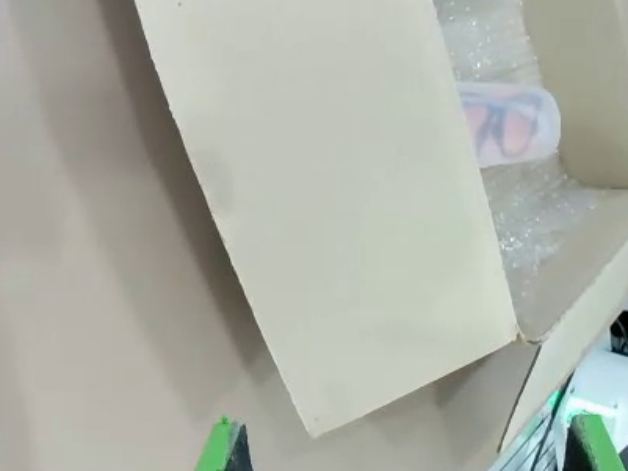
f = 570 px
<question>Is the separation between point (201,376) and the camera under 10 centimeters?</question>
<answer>No</answer>
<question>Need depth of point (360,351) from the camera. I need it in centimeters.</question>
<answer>About 27.7 centimeters</answer>
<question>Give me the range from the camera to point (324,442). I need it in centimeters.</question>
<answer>About 34.5 centimeters</answer>
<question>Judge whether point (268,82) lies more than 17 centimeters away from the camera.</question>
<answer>Yes</answer>
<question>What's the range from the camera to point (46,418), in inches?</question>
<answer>About 9.5 inches</answer>
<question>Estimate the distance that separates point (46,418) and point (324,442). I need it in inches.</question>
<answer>About 7.0 inches</answer>
